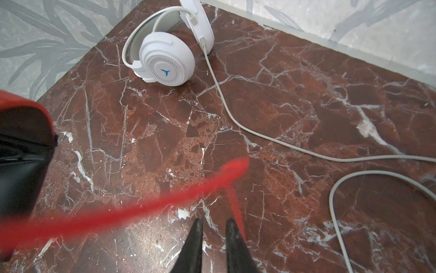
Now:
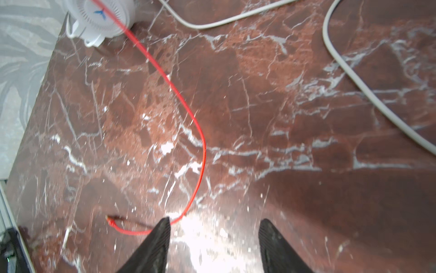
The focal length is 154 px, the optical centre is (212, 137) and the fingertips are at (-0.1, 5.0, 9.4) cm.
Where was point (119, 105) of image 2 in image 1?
[148, 145]
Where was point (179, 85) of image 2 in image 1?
[210, 164]
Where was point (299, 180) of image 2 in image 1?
out of view
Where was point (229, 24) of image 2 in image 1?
[266, 140]
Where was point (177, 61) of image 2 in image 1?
[214, 141]
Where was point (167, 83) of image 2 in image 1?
[200, 154]
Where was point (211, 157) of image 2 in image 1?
[220, 245]
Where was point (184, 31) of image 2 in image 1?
[228, 120]
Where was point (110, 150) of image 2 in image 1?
[126, 183]
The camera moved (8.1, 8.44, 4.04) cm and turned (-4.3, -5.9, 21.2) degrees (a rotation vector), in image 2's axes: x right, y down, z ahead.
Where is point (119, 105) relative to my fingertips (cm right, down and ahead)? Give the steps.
Match in image 1: (148, 145)
Lens distortion: small
Without the rotation = (148, 145) rotated by (4.3, 5.9, -21.2) degrees = (171, 152)
Shift in x = 171 − 119 = 52 px
Pixels from centre = 171 − 212 = -41 px
Depth = (focal length × move right − pixels from centre × move ahead) / shift = (154 × 8.1 − (-41) × 4.04) / 52 = (1247.4 − (-165.64)) / 52 = 1413.04 / 52 = 27.2 cm
Right of the camera ≈ -16.4 cm
Down from the camera ≈ -5.4 cm
Offset = (right, down, depth) − fingertips = (-16.4, -5.4, 27.2) − (-0.1, 5.0, 9.4) = (-16.3, -10.4, 17.8) cm
Would closing now pinch that exact spot? no
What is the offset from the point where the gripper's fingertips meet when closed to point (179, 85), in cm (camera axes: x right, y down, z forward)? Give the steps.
Match in image 1: (210, 164)
Lens distortion: small, but non-square pixels can throw off triangulation
Depth by eye ≈ 21.7 cm
Right of the camera ≈ -4.6 cm
Down from the camera ≈ -6.8 cm
Offset = (right, down, depth) − fingertips = (-4.6, -6.8, 21.7) − (-0.1, 5.0, 9.4) = (-4.5, -11.8, 12.3) cm
Would closing now pinch that exact spot? no
